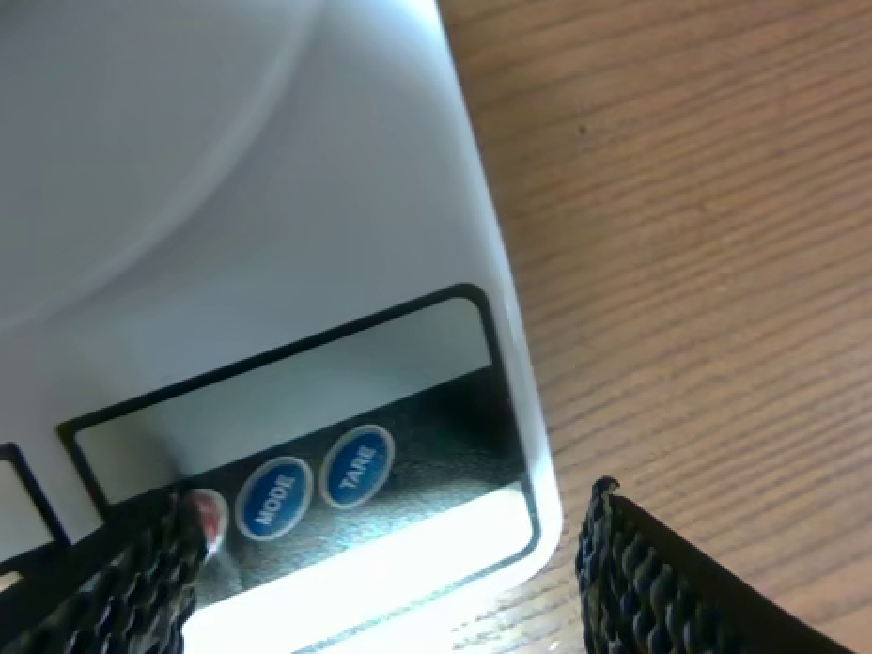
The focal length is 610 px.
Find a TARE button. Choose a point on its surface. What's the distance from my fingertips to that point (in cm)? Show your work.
Where the fingertips would meet: at (388, 532), depth ≈ 9.5 cm
TARE button: at (358, 465), depth ≈ 10.1 cm
Ahead = object depth - fingertip depth = 10.1 - 9.5 = 0.6 cm
Right of the fingertips ≈ -0.5 cm
Down from the fingertips ≈ -0.9 cm
Total distance = sqrt(ahead^2 + right^2 + down^2) = sqrt(0.6^2 + (-0.5)^2 + (-0.9)^2) = 1.2 cm
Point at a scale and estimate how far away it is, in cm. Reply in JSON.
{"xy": [149, 271], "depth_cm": 8.6}
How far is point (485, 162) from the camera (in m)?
0.119
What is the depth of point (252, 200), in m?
0.088
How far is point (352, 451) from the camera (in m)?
0.100
